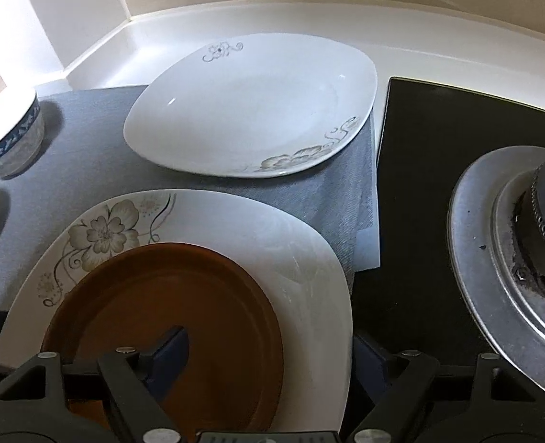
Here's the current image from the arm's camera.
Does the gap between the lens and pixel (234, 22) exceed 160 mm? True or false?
true
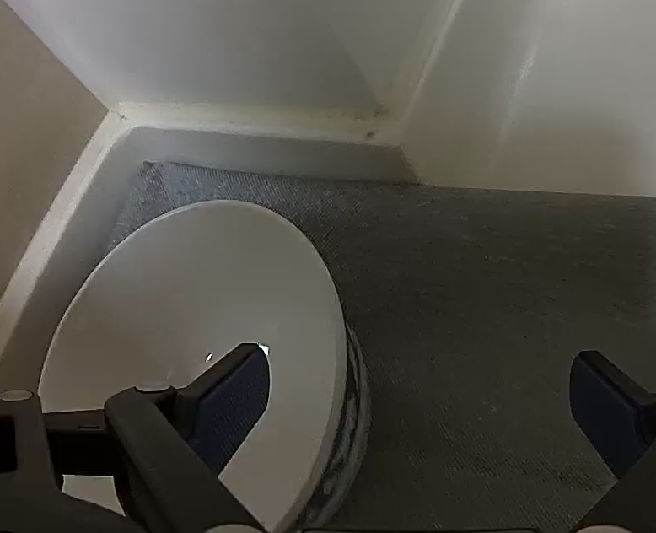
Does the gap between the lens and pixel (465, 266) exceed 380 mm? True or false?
false
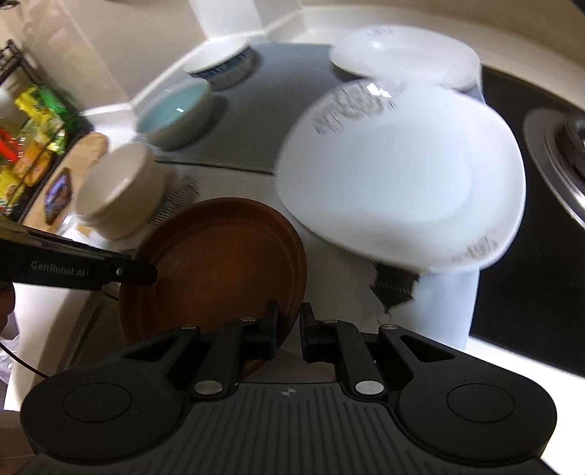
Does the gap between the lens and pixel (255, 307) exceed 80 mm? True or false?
true
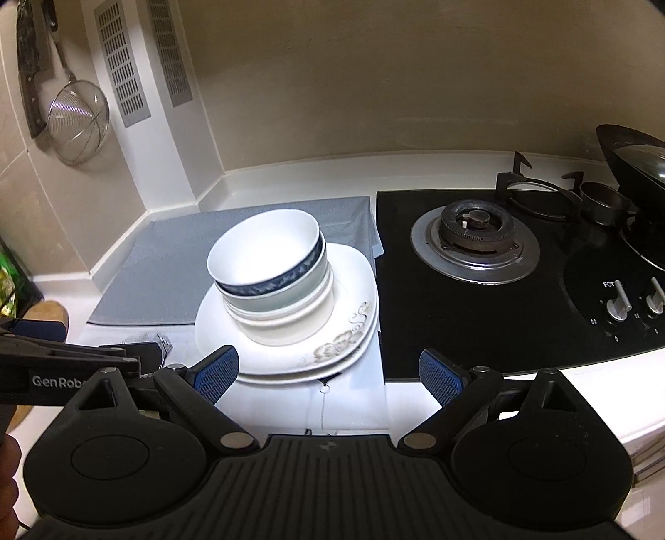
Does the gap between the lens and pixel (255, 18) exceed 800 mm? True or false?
false
